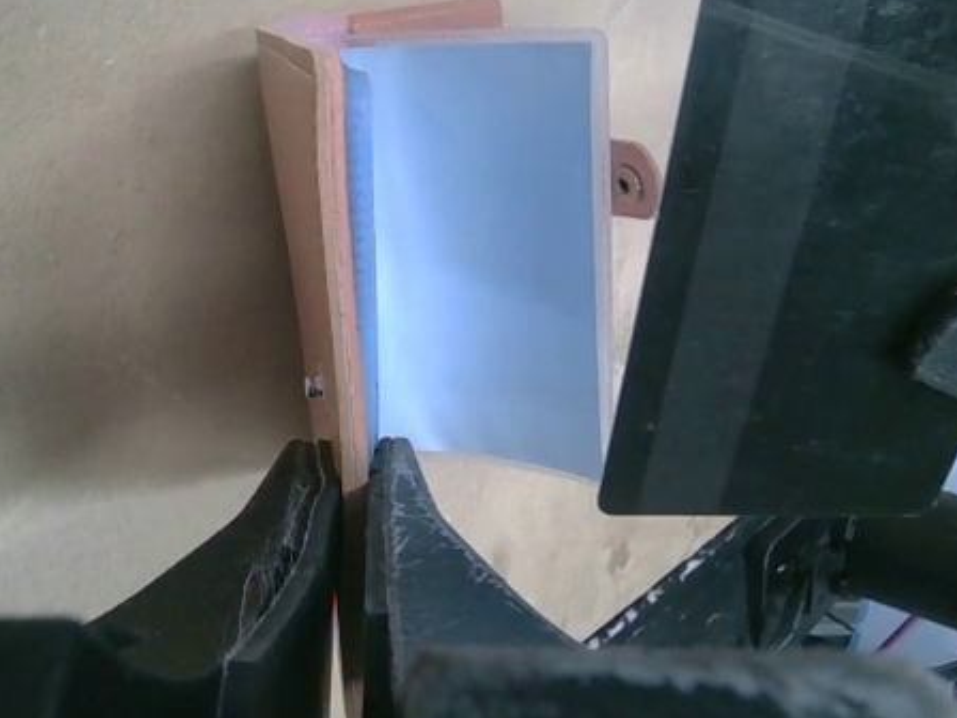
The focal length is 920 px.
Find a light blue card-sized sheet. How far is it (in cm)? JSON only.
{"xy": [475, 116], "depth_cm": 15.0}
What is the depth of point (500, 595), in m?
0.083
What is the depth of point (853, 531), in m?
0.441
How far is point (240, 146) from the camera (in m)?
0.193
